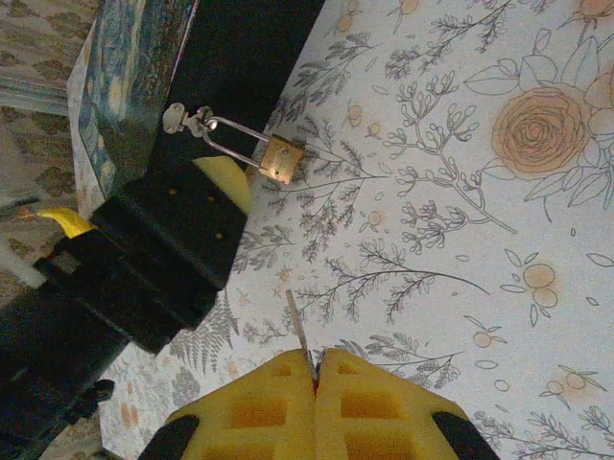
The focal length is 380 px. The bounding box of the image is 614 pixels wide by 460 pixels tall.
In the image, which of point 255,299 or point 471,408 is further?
point 255,299

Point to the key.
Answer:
(298, 326)

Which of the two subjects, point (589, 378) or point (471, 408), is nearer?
point (589, 378)

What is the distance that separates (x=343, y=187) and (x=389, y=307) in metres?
0.08

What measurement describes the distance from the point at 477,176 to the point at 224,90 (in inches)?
6.92

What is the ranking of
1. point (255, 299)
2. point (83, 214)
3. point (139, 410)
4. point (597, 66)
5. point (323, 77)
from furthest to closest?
1. point (83, 214)
2. point (139, 410)
3. point (255, 299)
4. point (323, 77)
5. point (597, 66)

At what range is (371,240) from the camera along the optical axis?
23.4 cm

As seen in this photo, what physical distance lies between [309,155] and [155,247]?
146mm

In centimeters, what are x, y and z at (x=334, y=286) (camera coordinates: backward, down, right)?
(-25.7, 3.9, 1.7)

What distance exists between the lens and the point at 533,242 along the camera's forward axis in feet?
0.56

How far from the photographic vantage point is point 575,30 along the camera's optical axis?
0.16 metres

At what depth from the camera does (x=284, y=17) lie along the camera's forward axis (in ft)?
0.81

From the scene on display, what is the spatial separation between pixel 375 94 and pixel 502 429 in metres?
0.19

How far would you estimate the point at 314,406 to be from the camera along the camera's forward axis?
66 mm

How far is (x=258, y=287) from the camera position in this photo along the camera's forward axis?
31.8 centimetres

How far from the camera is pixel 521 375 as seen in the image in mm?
175

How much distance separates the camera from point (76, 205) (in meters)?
0.79

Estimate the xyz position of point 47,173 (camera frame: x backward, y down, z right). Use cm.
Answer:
(-77.0, -11.6, -54.5)
